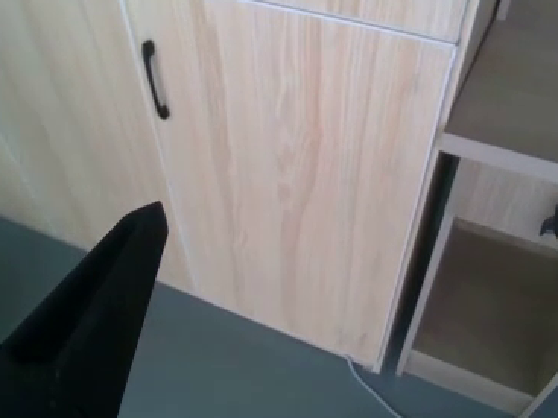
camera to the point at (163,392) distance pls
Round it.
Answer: Looks like 104 cm.
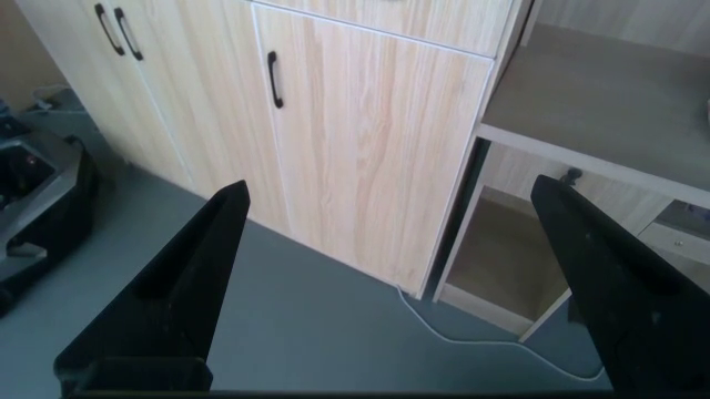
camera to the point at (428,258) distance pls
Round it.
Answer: Looks like 90 cm.
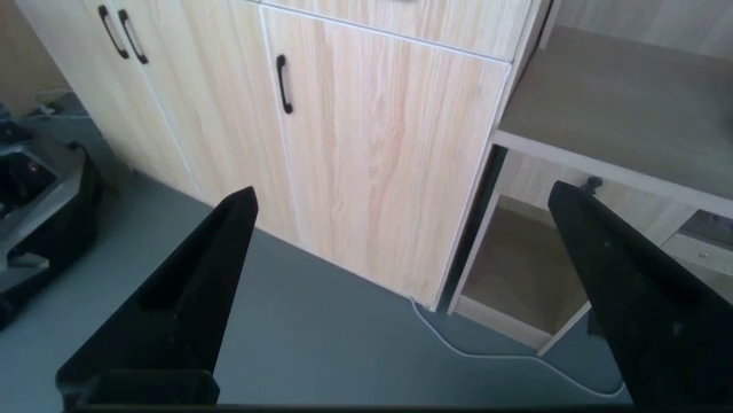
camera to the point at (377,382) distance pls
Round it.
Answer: Looks like 97 cm.
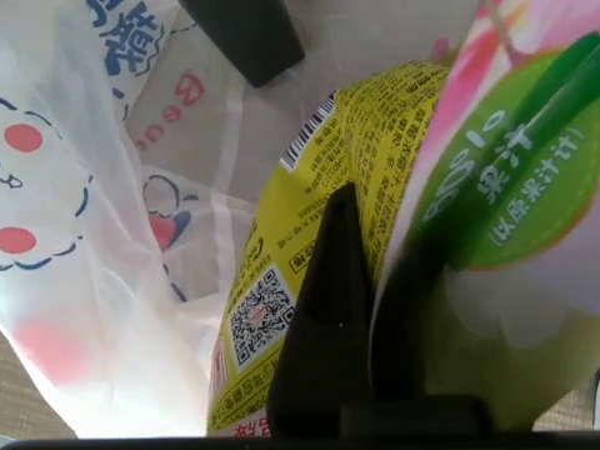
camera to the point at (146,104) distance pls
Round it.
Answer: Looks like 24 cm.
